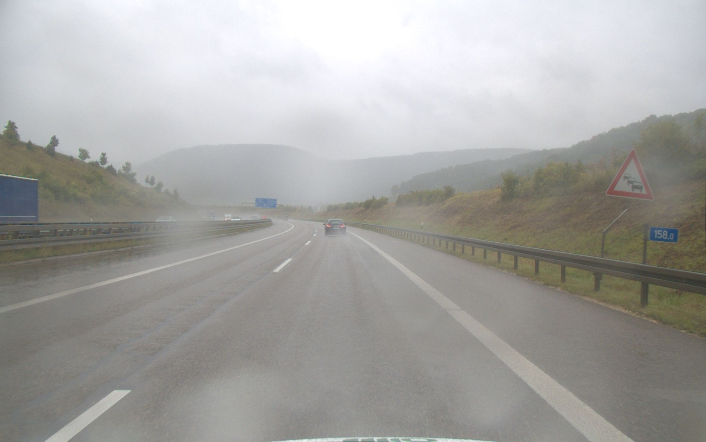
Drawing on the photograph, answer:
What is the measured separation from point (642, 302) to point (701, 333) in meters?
2.95

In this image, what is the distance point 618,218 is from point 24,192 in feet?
136

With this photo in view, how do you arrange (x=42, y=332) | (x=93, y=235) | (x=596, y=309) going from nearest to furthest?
(x=42, y=332), (x=596, y=309), (x=93, y=235)

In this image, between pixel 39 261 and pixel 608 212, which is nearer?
pixel 608 212

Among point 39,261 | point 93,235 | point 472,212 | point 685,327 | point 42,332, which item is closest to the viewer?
point 42,332

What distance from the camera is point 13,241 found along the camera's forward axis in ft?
64.1

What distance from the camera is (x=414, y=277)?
15906 mm

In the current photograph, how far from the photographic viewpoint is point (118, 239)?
27451mm

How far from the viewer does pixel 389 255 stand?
2527cm

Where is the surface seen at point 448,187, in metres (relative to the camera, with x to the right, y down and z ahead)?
(11.47, -3.70, 76.16)

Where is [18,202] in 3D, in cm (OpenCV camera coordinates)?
(-2343, -102, 4091)

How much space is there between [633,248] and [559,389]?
262 inches

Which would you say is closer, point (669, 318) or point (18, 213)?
point (669, 318)

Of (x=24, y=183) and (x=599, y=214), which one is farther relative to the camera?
(x=24, y=183)

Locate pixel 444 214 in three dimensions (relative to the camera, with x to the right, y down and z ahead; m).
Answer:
(9.01, -0.29, 62.79)

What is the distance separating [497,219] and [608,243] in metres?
30.7

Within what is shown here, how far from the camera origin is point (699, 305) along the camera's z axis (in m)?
12.4

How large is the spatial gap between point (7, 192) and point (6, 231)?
79.5 feet

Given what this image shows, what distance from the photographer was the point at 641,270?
37.6 feet

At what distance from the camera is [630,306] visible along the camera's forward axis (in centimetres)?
1087

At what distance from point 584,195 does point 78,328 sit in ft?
34.2

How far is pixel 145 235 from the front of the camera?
31.3m

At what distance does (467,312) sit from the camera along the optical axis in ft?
32.3
